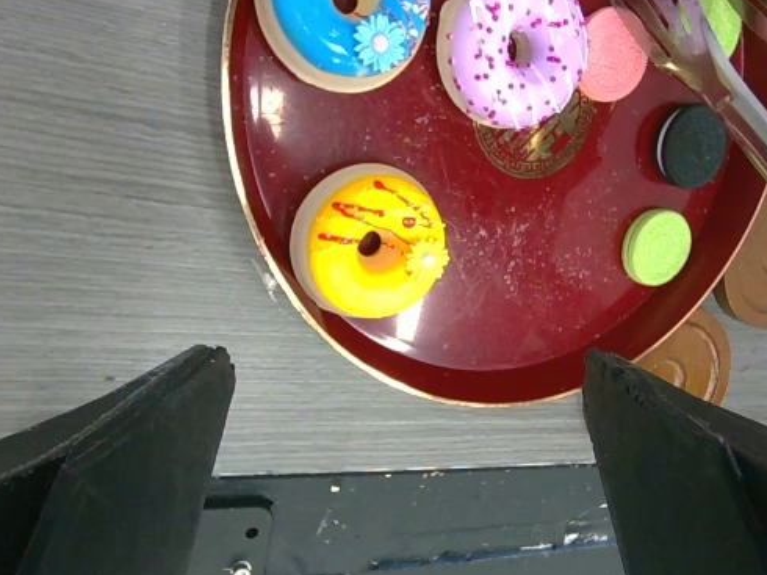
The purple donut at (512, 35) to the left of the fingertips? Answer yes or no.
no

The yellow donut at (390, 246) is fixed in place; which horizontal direction should the green macaron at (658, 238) be shifted to reach it?
left

Moving left or right — which one takes the gripper toward the gold emblem?
right

